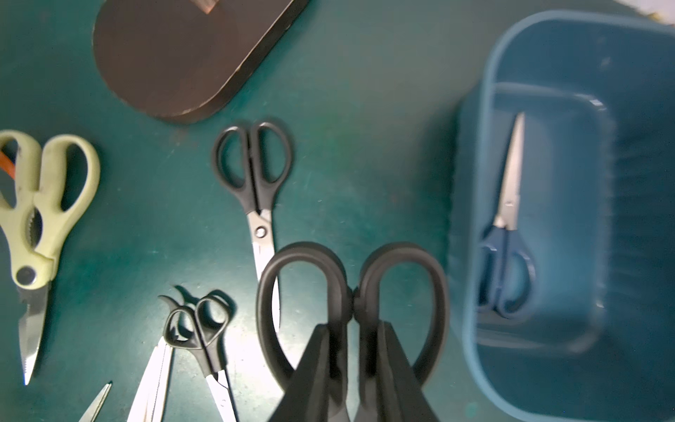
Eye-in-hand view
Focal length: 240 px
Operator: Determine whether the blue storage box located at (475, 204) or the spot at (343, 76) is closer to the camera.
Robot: The blue storage box located at (475, 204) is nearer.
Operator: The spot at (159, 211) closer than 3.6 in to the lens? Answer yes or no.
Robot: no
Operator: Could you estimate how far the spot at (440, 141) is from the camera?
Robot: 221 mm or so.
